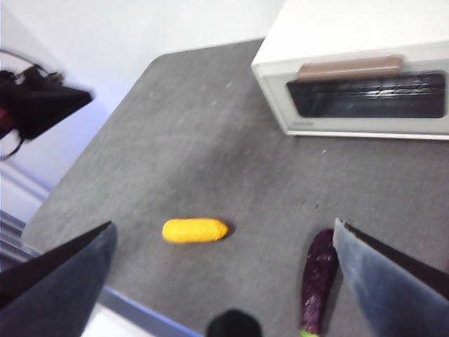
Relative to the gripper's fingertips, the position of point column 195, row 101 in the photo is higher.
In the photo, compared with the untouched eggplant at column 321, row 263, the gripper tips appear higher.
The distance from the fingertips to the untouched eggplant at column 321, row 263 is 13.8 inches.
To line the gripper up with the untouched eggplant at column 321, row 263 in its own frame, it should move 5.0 inches to the right and 8.3 inches down.
